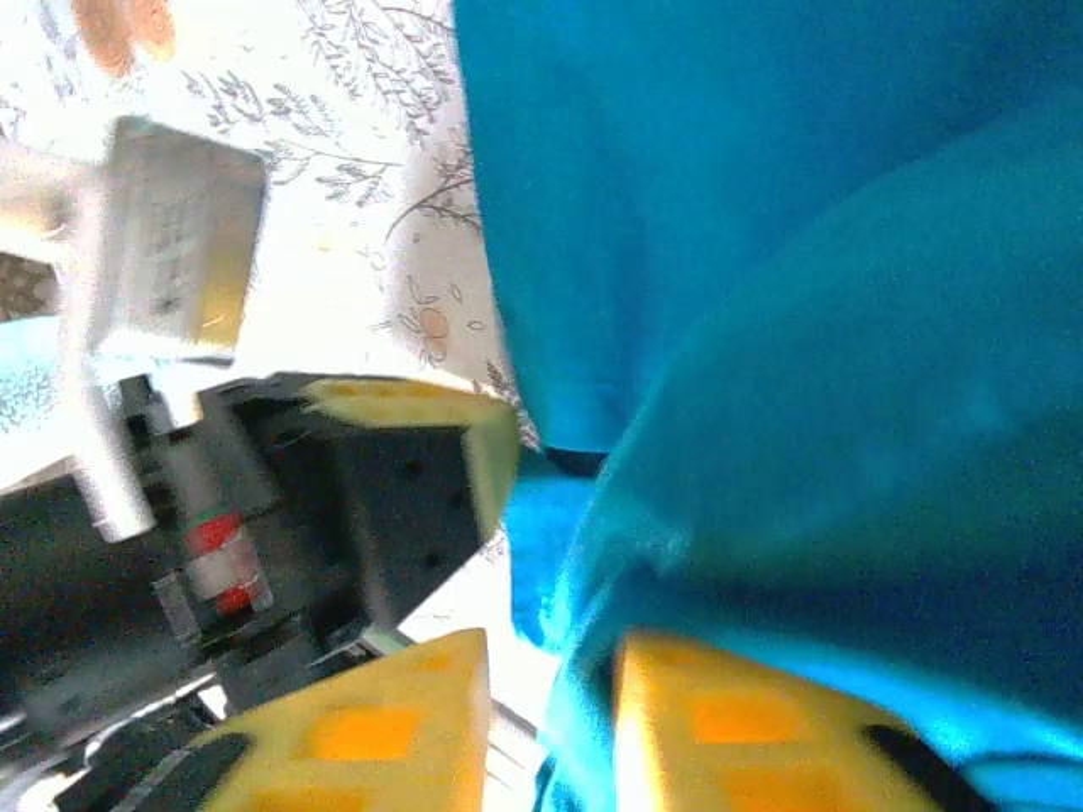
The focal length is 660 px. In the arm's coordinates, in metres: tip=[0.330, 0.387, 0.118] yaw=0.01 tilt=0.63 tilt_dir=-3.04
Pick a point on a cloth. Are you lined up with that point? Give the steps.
Cloth: pixel (836, 498)
Where the gripper would land if lowered straight down: (647, 550)
Gap right in the picture ~ 0.025 m
Gap up in the picture ~ 0.013 m
Picture right, in the arm's axes = (cos(yaw), sin(yaw)) = (cos(0.01), sin(0.01)) = (1.000, 0.010)
Picture up, in the arm's axes = (-sin(yaw), cos(yaw)) = (-0.010, 1.000)
Move = gap right * picture right + gap up * picture up = 0.025 * (1.000, 0.010) + 0.013 * (-0.010, 1.000) = (0.025, 0.013) m
Goal = tip + move = (0.330, 0.387) + (0.025, 0.013) = (0.355, 0.400) m
Length of the move = sqrt(0.025**2 + 0.013**2) = 0.028 m
Lined up (within 0.02 m)? 0.028 >= 0.02, so no
